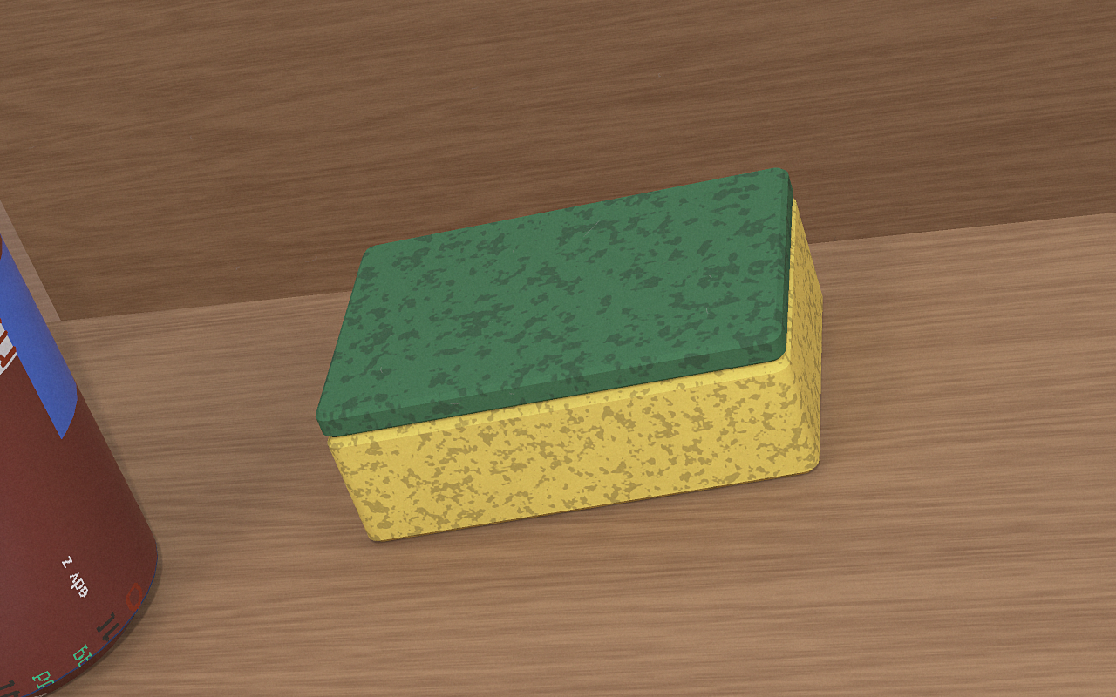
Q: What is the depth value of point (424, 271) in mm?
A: 496
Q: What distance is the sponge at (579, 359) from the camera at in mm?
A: 454
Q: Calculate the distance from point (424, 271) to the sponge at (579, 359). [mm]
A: 57
